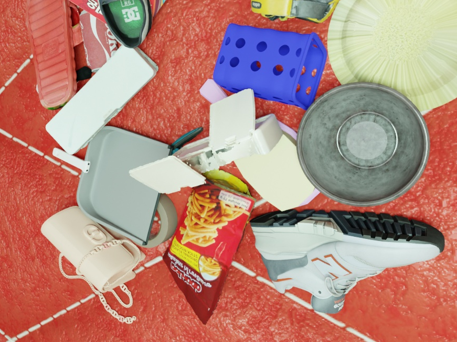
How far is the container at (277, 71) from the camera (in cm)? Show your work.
Opposite edges: (219, 50), (321, 74)
True size across the line of sight: about 13.5 cm
Size in the image = sqrt((321 - 219)^2 + (74 - 50)^2) = 105 px
Focal length: about 480 px
Distance = focal length * true size / size in the image = 480 * 13.5 / 105 = 61.7 cm
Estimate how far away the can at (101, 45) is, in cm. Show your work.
Opposite edges: (85, 10), (95, 72)
True size across the line of sight: about 10.3 cm
Size in the image = sqrt((95 - 85)^2 + (72 - 10)^2) = 63 px
Distance = focal length * true size / size in the image = 480 * 10.3 / 63 = 78.5 cm
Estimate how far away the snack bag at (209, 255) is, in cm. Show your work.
Opposite edges: (234, 175), (186, 299)
True size across the line of sight: about 20.0 cm
Size in the image = sqrt((234 - 186)^2 + (299 - 175)^2) = 133 px
Distance = focal length * true size / size in the image = 480 * 20.0 / 133 = 72.2 cm
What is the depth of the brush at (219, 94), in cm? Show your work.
Opposite edges: (209, 79), (314, 198)
True size across the line of sight: about 22.3 cm
Size in the image = sqrt((314 - 209)^2 + (198 - 79)^2) = 159 px
Distance = focal length * true size / size in the image = 480 * 22.3 / 159 = 67.3 cm
